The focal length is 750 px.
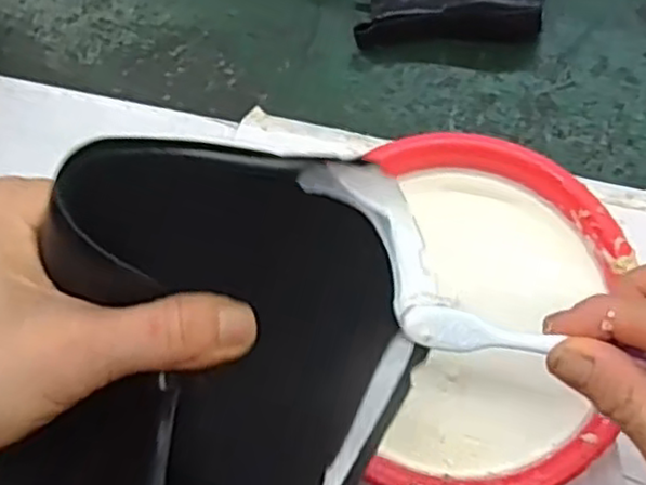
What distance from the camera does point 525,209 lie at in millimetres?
427

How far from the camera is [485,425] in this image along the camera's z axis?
39.7cm

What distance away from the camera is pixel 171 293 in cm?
26.2

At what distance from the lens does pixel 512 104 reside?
1.846 ft

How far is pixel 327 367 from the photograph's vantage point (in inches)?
12.29

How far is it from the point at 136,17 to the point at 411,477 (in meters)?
0.442

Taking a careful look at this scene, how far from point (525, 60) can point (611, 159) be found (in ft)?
0.353

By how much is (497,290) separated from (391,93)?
0.689 feet

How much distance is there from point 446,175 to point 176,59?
281 millimetres

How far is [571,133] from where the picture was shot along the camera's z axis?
0.547m

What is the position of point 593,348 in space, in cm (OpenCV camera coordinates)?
(9.8, 3.7, 27.5)

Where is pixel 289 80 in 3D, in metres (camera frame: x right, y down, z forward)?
(-0.026, -0.130, 0.589)

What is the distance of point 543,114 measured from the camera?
1.827 feet

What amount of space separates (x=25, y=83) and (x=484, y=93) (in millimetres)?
345

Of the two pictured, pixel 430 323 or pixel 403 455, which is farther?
pixel 403 455

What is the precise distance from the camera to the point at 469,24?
1.873 ft

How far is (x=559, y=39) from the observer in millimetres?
581

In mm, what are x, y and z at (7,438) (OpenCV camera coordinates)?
(-92, 56, 240)

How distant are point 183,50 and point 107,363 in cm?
41.7
